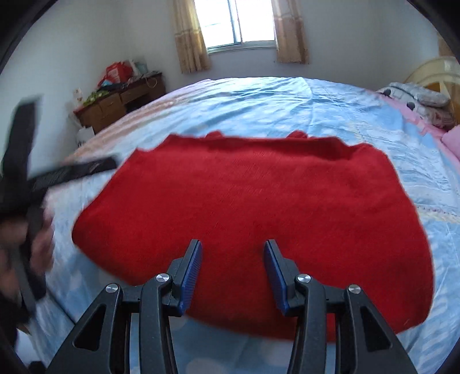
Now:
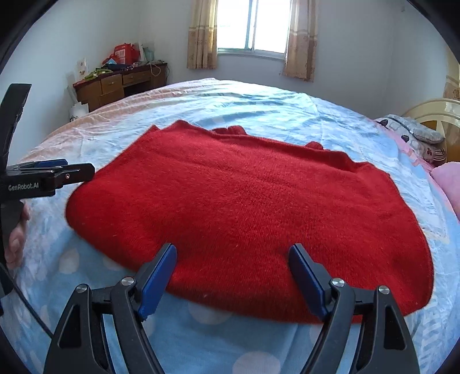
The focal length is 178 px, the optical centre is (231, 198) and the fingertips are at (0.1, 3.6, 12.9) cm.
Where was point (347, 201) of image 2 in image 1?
[334, 197]
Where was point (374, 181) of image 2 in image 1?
[370, 165]
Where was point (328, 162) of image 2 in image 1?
[314, 152]
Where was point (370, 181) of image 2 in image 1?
[364, 167]
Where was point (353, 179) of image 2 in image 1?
[342, 168]
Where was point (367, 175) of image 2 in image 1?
[362, 159]
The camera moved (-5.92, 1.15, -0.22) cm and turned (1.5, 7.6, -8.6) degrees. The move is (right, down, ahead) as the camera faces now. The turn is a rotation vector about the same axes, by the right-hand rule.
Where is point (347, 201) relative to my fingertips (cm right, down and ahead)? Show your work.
In image 1: (334, 197)
Lens distortion: too large to triangulate
Depth ≈ 15.3 cm
Right of the camera ≈ 11.9 cm
Down from the camera ≈ 0.3 cm
From the fingertips = (right, down, depth) − fingertips = (11.9, 0.3, 15.3) − (0.1, 3.6, 12.9) = (11.8, -3.3, 2.4) cm
Would the fingertips close on that exact spot? no
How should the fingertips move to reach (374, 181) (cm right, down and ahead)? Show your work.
In image 1: (370, 165)
Lens distortion: too large to triangulate
Depth ≈ 18.2 cm
Right of the camera ≈ 19.4 cm
Down from the camera ≈ -2.3 cm
From the fingertips = (right, down, depth) − fingertips = (19.4, -2.3, 18.2) − (0.1, 3.6, 12.9) = (19.3, -5.9, 5.3) cm
Would the fingertips close on that exact spot? no
